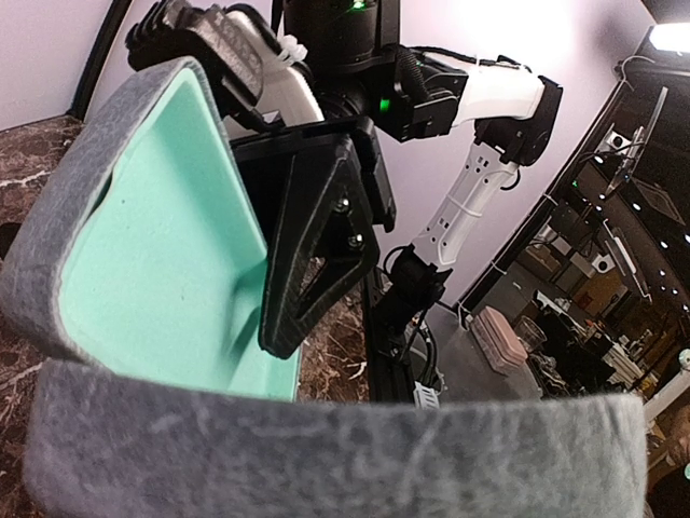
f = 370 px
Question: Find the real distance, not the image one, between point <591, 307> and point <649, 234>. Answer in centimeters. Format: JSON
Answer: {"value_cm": 146}

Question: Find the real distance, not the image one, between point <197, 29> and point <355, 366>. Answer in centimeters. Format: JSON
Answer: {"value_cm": 46}

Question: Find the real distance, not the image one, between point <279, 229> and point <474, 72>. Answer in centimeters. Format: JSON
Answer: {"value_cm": 26}

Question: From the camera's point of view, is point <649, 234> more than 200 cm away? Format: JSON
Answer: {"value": true}

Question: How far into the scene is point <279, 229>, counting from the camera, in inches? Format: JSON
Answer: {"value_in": 5}

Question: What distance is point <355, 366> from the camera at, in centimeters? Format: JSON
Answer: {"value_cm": 49}

